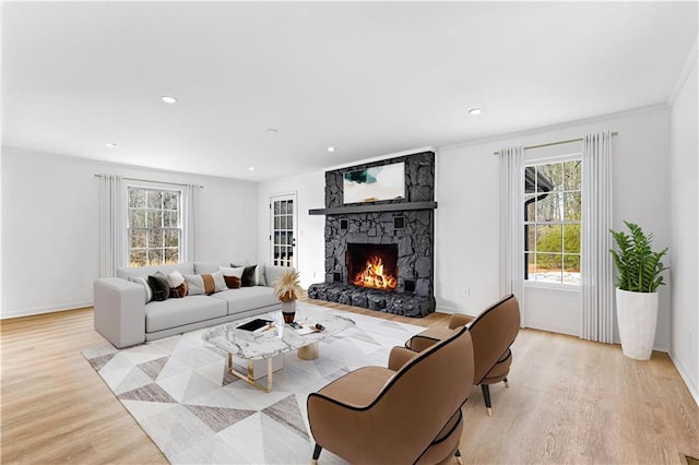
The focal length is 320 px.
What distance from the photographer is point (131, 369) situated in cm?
303

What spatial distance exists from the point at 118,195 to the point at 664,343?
8160 mm

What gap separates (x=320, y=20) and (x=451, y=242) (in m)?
3.79

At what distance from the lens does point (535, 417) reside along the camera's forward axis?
89.7 inches

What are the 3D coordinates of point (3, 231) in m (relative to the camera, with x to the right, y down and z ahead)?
(-5.17, -0.01, 4.86)

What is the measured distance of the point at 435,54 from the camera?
2.39 meters

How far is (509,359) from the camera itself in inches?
98.7

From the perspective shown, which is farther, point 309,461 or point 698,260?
point 698,260

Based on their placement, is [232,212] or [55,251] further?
[232,212]

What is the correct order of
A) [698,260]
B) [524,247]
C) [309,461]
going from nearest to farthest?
[309,461] < [698,260] < [524,247]

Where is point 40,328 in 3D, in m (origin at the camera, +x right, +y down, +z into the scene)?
(-4.17, 1.29, 4.39)

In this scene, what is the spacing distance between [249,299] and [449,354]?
371 cm

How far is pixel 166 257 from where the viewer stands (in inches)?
264

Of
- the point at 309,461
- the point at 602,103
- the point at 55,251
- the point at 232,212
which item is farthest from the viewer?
the point at 232,212

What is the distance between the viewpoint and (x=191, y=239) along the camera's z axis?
6.90 metres

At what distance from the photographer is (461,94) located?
3100 millimetres

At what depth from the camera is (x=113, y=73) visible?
8.61ft

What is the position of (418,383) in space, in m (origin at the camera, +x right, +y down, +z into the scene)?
(0.29, 0.63, 1.34)

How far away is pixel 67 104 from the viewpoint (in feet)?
10.6

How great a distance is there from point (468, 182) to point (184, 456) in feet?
14.8

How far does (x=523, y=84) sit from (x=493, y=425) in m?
2.78

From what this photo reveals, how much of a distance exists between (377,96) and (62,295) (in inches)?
234

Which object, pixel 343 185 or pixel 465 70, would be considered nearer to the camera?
pixel 465 70
